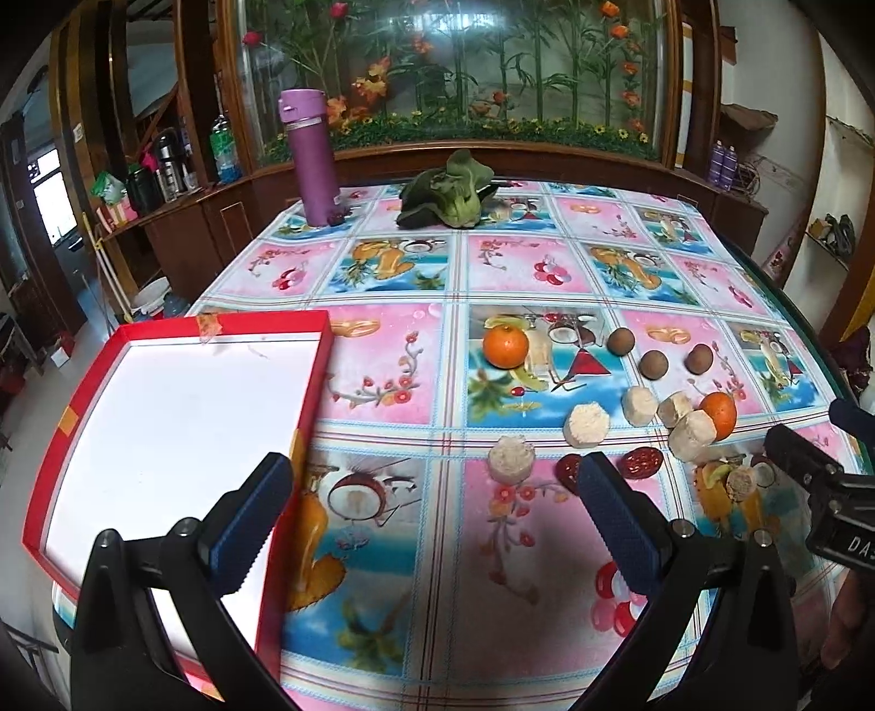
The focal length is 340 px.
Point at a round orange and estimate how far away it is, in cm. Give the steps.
Position in the image: (506, 344)
Edge pixels: (482, 347), (528, 347)
Span in the image = 528 - 482 = 46 px
Real span ≈ 3.1 cm
Depth = focal length · real span / span in the image = 340 · 3.1 / 46 = 22.9 cm
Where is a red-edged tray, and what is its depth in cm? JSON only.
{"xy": [180, 406], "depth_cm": 20.5}
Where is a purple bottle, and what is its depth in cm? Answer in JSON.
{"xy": [302, 107], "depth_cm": 32.4}
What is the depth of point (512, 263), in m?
0.34
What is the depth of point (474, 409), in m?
0.21
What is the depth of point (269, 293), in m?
0.33
